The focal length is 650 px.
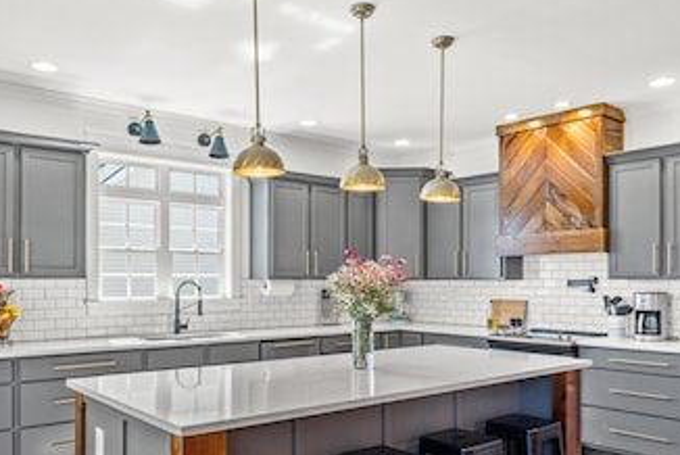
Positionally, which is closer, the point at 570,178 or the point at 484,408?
the point at 484,408

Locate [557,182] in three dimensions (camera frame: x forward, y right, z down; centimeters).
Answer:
(536, 176, -34)

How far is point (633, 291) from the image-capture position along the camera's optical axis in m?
5.19

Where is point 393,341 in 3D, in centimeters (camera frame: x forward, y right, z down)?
(614, 50, 110)

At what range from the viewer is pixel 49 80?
452 cm

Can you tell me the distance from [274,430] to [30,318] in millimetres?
2822

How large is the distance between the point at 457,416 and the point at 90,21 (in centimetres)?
285

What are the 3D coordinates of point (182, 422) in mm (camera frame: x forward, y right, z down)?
(1993, -498, 619)

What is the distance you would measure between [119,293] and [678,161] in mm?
4306

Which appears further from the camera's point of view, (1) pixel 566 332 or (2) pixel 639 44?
(1) pixel 566 332

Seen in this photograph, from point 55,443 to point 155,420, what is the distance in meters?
2.49

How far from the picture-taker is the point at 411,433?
3.13 metres

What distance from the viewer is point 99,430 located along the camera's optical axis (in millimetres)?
2563

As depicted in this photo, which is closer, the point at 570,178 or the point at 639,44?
the point at 639,44

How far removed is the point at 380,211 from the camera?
21.7 ft

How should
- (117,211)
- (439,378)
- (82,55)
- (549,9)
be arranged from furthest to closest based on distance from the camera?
(117,211) > (82,55) > (549,9) > (439,378)

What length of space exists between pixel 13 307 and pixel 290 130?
284cm

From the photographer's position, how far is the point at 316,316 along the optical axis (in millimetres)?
6357

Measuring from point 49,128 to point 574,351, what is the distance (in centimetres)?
423

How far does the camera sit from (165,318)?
17.5 ft

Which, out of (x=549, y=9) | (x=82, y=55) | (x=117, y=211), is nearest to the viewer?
(x=549, y=9)

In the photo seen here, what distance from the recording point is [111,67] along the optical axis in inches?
167

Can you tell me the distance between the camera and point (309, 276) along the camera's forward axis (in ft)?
19.9
